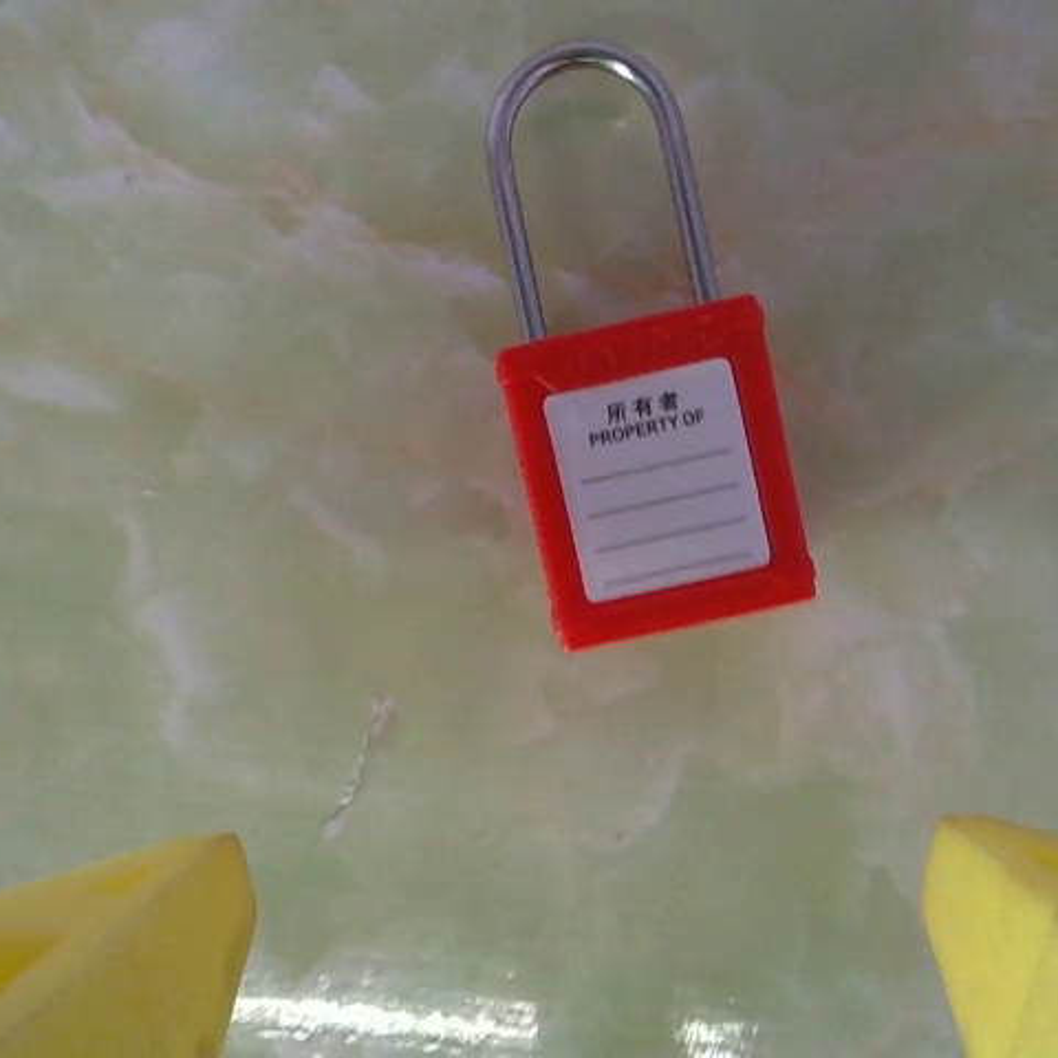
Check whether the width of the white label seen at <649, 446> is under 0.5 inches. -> No
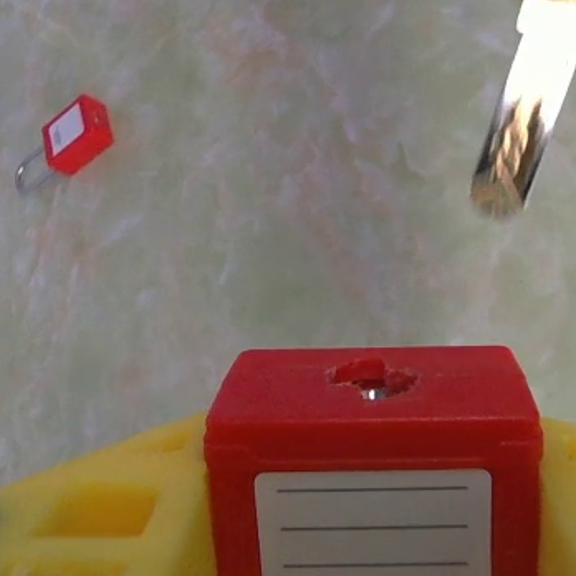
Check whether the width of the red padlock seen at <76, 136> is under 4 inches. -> Yes
